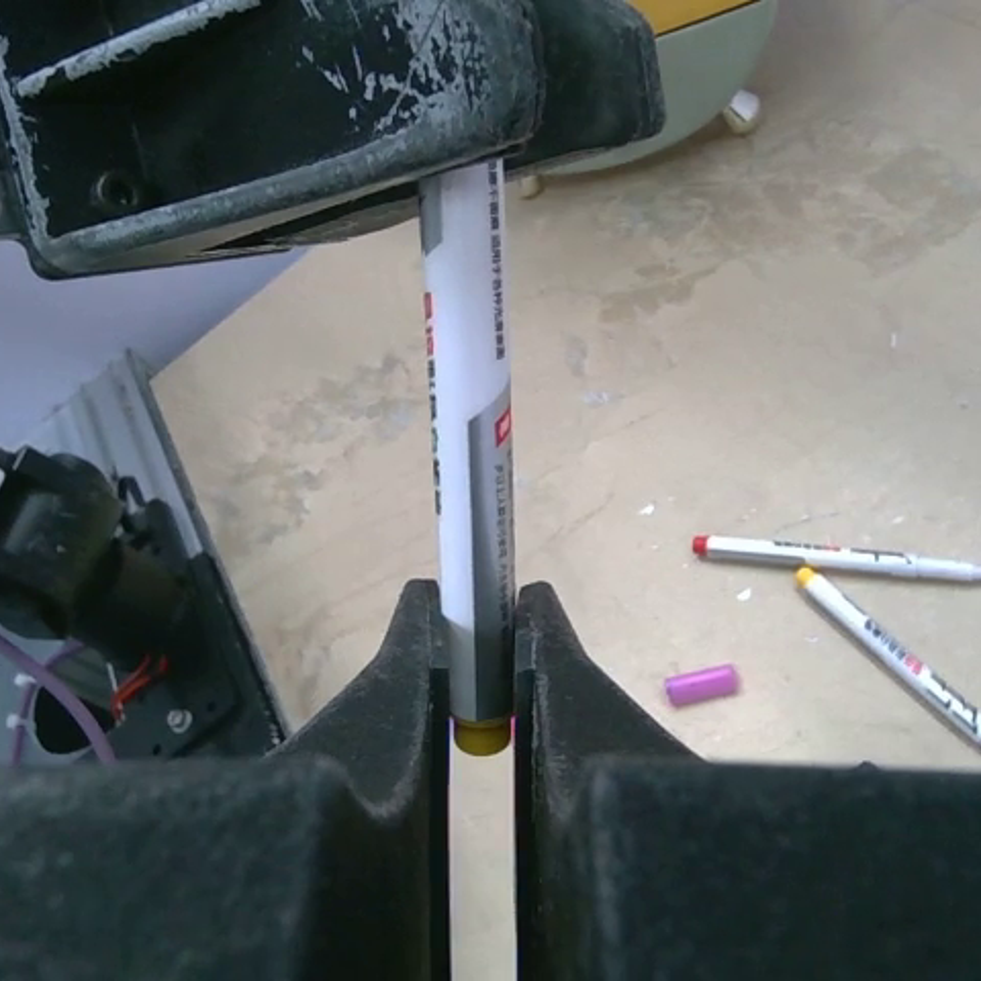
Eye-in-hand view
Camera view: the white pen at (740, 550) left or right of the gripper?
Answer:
right
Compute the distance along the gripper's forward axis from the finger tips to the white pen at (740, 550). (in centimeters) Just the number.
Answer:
16.0
